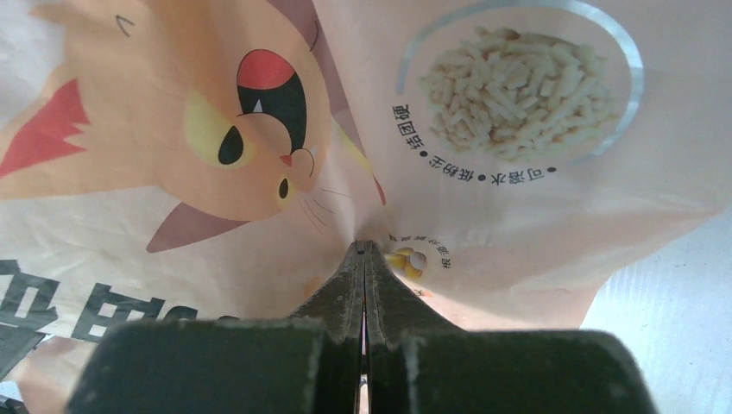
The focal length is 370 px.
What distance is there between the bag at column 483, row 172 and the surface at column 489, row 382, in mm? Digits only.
96
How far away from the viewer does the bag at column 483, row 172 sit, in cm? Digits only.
11.9
